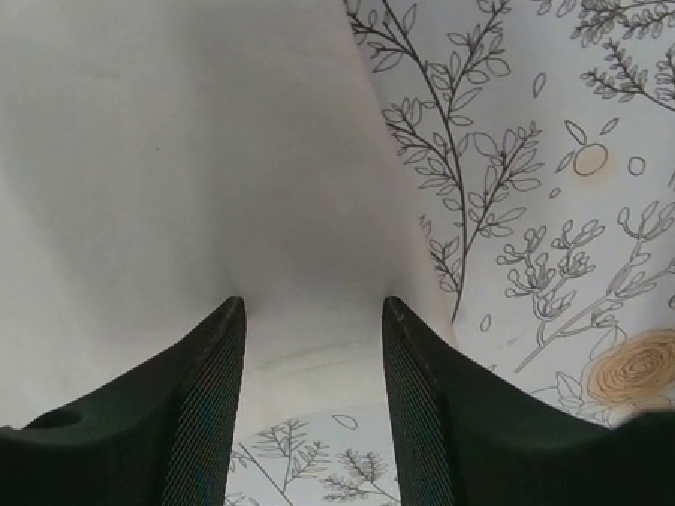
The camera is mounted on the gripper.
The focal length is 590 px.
Comparing the point at x=443, y=424 with the point at x=505, y=283, the object at greater depth is the point at x=505, y=283.
Between the point at x=584, y=286 and the point at x=490, y=178, the distance is 55 millimetres.
The point at x=603, y=105 and the point at x=584, y=286 differ in depth, and the closer of them is the point at x=603, y=105.
The distance from the camera to the point at x=490, y=178 comes out to 149 millimetres.
